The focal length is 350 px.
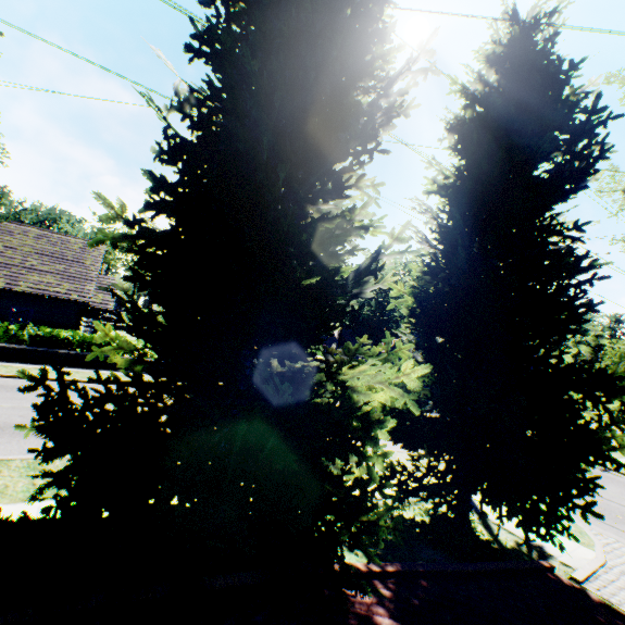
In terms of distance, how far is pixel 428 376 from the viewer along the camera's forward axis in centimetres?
934

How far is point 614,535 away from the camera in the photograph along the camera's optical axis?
9155 millimetres

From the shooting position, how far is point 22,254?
2133cm

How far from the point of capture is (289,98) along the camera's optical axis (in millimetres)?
5128

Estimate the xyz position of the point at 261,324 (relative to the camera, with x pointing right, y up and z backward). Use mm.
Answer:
(-603, -140, -4157)

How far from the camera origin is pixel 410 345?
5503 millimetres

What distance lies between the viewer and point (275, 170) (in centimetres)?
508

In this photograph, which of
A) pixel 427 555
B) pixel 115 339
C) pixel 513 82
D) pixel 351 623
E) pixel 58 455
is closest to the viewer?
pixel 58 455

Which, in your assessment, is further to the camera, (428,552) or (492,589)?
(428,552)

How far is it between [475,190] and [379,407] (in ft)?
16.3

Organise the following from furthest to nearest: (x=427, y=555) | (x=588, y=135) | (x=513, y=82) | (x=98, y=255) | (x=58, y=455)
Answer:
(x=98, y=255), (x=513, y=82), (x=588, y=135), (x=427, y=555), (x=58, y=455)

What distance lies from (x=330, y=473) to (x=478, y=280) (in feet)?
16.2

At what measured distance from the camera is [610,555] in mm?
7934

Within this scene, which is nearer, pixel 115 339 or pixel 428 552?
pixel 115 339

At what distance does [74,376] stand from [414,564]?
16.4 meters

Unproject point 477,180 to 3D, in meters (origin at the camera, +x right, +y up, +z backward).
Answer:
(3.48, 2.76, -7.18)

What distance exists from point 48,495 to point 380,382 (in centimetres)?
648

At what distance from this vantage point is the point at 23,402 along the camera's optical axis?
1160cm

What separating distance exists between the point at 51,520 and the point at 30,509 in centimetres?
351

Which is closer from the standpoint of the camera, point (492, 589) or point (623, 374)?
point (492, 589)

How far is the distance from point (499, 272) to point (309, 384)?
5.73m

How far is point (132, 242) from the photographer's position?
465cm

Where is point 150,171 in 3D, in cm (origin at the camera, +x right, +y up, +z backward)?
(-204, 179, -435)
